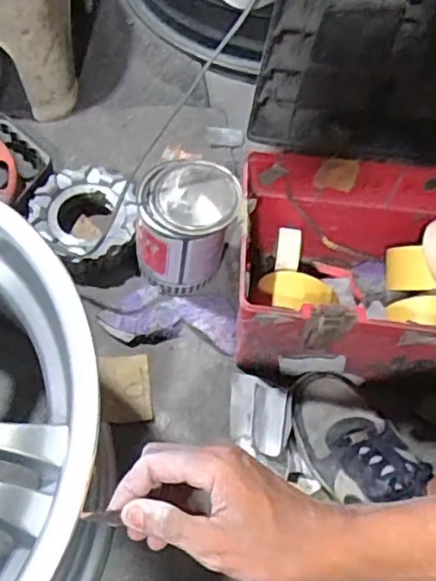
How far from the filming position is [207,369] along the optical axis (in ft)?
2.262

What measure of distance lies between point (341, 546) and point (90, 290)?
45.5 cm

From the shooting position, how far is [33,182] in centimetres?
71.9

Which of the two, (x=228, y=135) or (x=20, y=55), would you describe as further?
(x=228, y=135)

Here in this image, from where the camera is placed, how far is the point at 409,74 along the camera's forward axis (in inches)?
23.31

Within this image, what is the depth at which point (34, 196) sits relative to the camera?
71.3 cm

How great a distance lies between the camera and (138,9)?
3.134ft

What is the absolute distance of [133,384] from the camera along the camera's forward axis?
66.1 cm

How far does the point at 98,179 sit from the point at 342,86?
30.5 centimetres

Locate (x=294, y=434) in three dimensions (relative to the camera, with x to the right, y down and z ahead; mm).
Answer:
(80, 153, 653)

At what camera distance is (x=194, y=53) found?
0.910 m

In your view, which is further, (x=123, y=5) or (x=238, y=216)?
(x=123, y=5)

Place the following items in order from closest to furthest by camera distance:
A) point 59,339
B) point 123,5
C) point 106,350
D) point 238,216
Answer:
1. point 59,339
2. point 238,216
3. point 106,350
4. point 123,5

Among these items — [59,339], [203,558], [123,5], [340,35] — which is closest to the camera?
[203,558]

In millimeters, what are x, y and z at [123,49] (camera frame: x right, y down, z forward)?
(-145, -368, 900)

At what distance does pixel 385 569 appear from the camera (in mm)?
341

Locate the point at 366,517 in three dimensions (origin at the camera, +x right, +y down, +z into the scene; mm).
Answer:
(83, 129, 355)

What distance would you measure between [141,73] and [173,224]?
371 millimetres

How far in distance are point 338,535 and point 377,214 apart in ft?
1.456

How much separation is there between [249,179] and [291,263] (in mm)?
124

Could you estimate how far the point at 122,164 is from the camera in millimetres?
820

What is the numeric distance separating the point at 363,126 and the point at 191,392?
34.3cm
